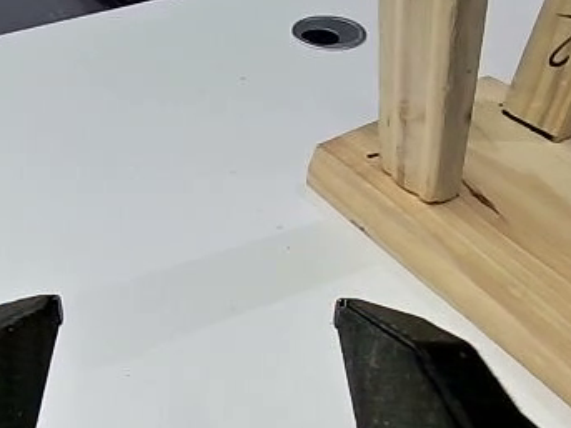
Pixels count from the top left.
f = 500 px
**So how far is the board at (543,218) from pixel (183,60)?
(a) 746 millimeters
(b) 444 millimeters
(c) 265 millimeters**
(c) 265 millimeters

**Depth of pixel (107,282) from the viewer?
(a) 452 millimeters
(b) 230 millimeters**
(b) 230 millimeters

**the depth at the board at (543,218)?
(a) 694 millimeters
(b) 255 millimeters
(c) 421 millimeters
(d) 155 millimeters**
(b) 255 millimeters

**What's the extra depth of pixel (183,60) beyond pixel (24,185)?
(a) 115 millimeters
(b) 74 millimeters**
(a) 115 millimeters

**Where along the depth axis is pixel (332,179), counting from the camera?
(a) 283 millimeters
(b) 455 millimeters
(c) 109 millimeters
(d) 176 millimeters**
(a) 283 millimeters

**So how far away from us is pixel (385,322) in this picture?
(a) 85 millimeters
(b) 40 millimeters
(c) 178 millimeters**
(a) 85 millimeters

